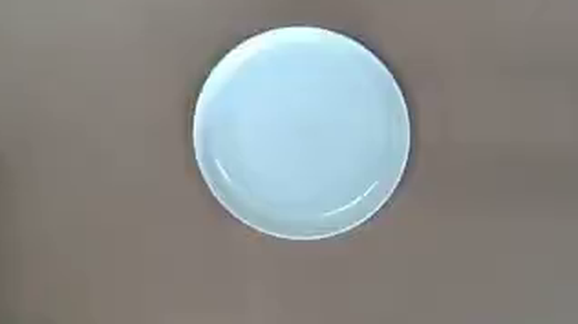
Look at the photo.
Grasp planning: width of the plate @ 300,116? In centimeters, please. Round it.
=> 19cm
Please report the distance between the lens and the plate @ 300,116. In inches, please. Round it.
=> 24in
